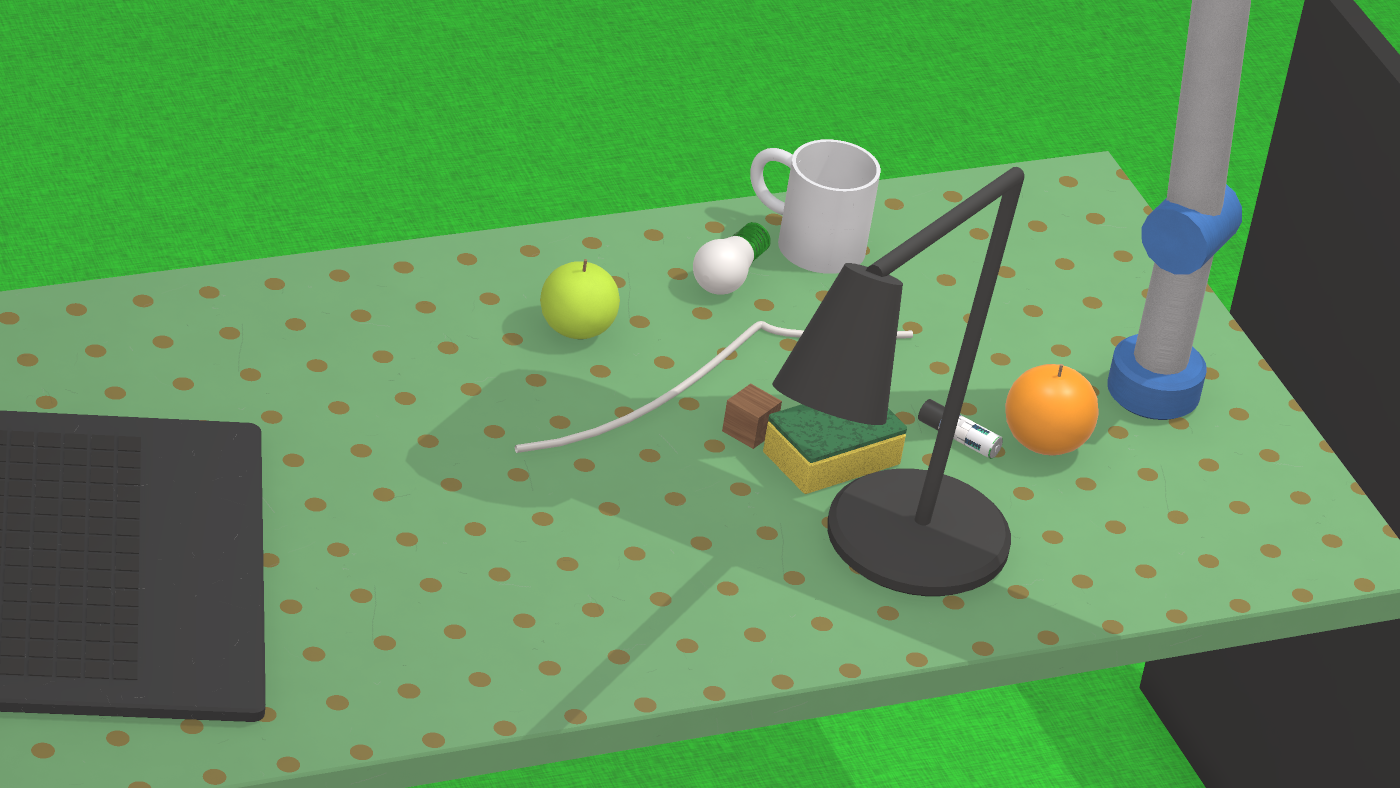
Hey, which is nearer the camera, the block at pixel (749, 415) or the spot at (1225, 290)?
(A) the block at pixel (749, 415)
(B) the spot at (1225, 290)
A
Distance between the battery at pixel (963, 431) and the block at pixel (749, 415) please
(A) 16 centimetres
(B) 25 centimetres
A
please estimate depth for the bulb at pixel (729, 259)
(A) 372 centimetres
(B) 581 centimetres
A
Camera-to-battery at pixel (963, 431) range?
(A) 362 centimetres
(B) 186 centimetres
A
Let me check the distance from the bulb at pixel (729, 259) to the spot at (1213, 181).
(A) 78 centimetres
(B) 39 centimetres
B
